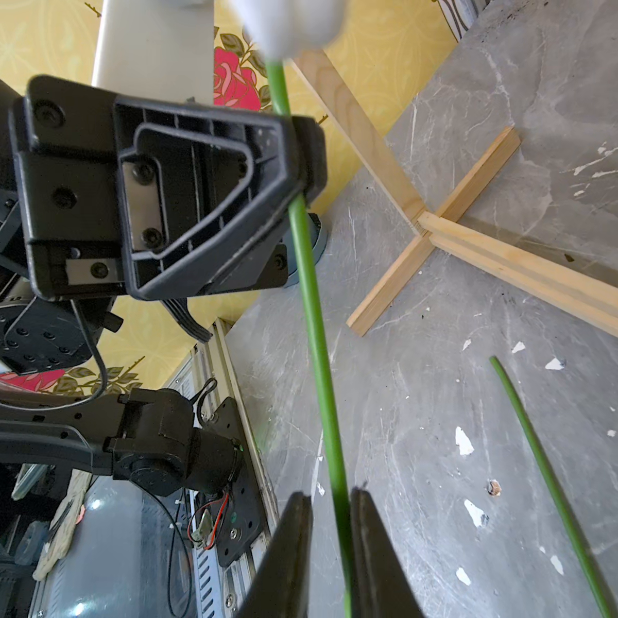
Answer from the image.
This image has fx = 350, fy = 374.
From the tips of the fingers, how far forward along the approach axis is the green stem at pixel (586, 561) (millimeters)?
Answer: 59 mm
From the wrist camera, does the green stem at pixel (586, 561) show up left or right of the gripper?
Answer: right
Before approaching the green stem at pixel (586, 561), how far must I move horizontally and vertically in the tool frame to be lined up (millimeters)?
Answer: 153 mm to the right, 123 mm down
